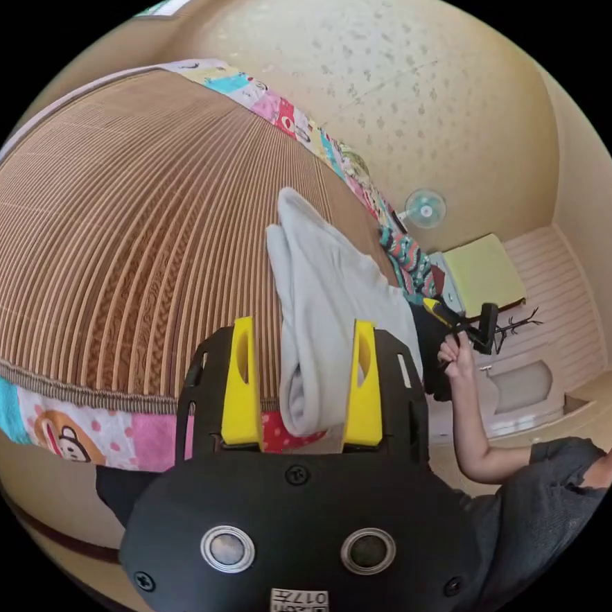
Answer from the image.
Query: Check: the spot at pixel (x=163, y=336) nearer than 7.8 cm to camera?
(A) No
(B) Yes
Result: (A)
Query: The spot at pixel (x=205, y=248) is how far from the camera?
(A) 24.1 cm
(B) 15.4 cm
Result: (A)
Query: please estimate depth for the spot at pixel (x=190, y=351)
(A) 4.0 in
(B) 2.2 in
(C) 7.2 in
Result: (C)
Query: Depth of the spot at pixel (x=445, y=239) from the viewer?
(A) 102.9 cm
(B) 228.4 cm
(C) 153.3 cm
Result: (B)
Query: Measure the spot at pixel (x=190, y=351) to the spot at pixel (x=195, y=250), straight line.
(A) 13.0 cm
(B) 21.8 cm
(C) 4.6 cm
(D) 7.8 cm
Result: (A)
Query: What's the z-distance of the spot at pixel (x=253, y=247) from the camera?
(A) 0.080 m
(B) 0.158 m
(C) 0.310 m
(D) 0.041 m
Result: (C)
